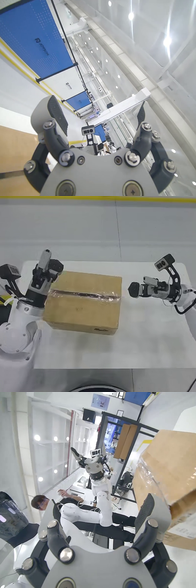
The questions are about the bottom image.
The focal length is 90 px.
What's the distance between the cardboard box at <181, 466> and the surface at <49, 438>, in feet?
18.5
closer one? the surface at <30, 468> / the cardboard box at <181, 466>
cardboard box at <181, 466>
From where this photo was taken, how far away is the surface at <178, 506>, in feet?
0.5
